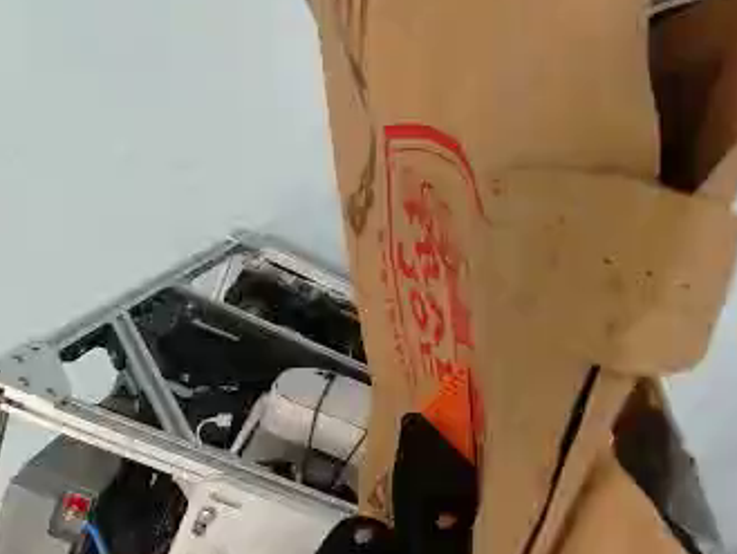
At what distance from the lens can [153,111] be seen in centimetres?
95.0

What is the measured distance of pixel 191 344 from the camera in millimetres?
613

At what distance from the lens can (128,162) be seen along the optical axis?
98.2 centimetres

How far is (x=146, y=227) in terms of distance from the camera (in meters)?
1.01

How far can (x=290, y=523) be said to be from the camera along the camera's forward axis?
0.38 meters

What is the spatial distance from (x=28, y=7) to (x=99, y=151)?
22.0 cm

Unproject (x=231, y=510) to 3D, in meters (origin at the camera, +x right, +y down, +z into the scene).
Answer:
(-0.092, 0.161, 0.384)

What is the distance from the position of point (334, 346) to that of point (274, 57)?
18.04 inches

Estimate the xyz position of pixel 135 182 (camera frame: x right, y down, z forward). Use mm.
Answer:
(-375, -152, 990)

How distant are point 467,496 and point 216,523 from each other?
31.7 cm

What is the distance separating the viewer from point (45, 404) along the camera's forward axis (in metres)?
0.39

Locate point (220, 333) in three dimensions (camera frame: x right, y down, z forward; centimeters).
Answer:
(-15.8, 6.4, 63.5)

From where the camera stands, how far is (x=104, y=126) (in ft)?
3.18

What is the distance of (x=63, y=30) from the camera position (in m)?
0.93

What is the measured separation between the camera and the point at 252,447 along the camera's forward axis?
0.56m

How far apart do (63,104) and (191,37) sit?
23.8 cm
